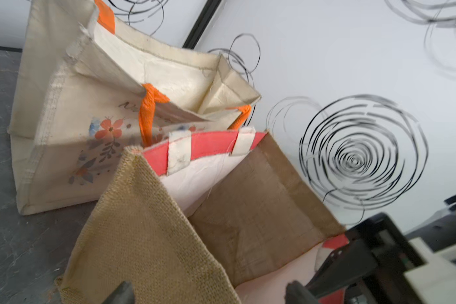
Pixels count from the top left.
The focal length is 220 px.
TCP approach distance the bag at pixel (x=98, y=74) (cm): 16.0
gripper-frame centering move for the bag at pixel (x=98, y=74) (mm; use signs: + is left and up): +107, +64
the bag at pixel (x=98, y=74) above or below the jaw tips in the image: above
